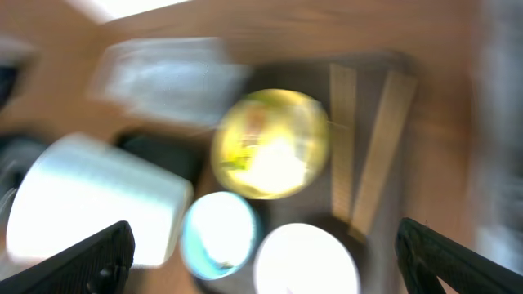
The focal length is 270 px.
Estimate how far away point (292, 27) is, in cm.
50.2
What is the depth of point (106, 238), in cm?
8.1
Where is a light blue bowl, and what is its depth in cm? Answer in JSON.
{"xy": [206, 268], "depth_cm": 39.8}
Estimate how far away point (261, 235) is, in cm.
39.7
